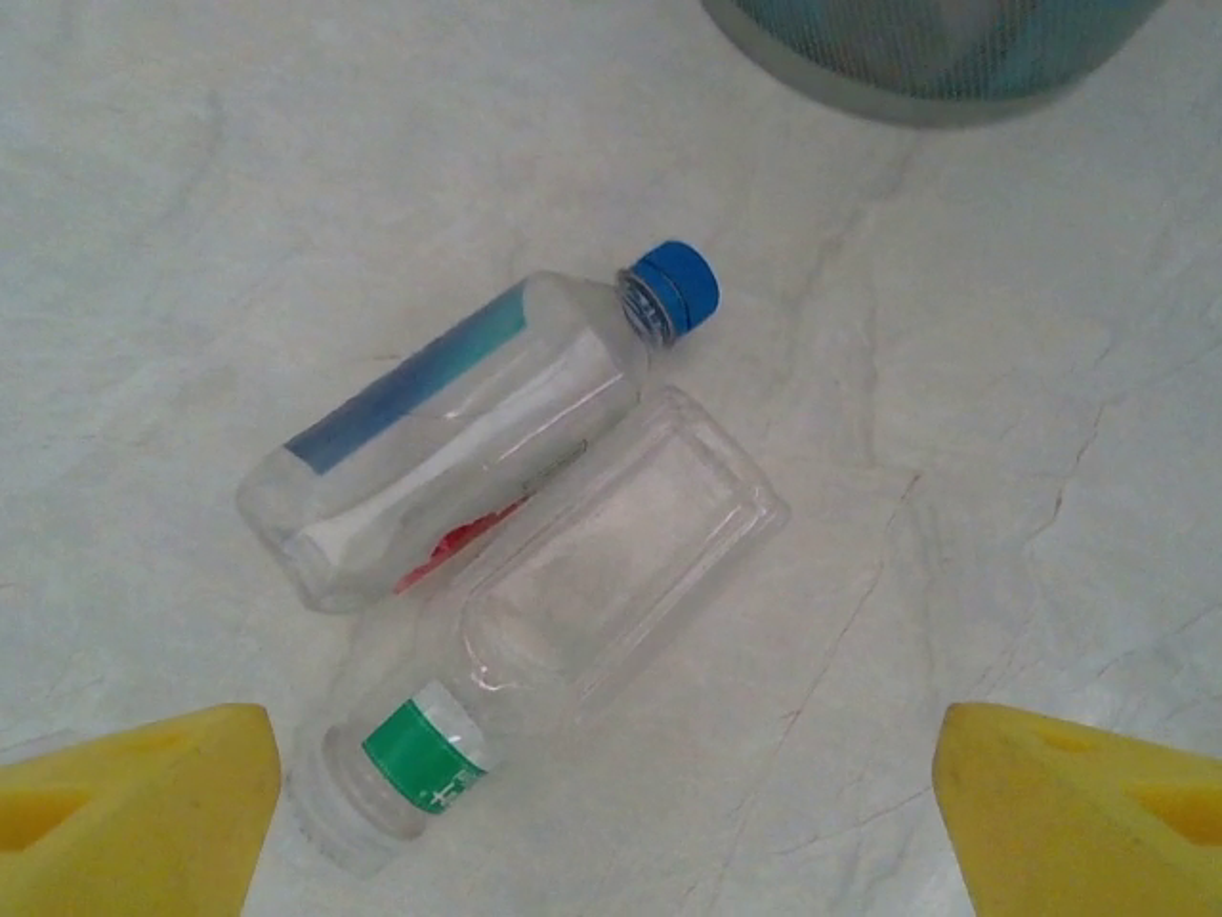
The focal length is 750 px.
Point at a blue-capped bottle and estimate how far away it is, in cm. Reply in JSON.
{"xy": [379, 491], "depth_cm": 21.6}
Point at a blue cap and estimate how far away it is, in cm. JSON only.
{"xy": [673, 272], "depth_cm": 24.7}
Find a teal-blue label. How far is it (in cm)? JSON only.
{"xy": [499, 323], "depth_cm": 23.2}
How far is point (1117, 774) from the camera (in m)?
0.07
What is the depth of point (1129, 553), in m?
0.27
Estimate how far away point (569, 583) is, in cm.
21.4
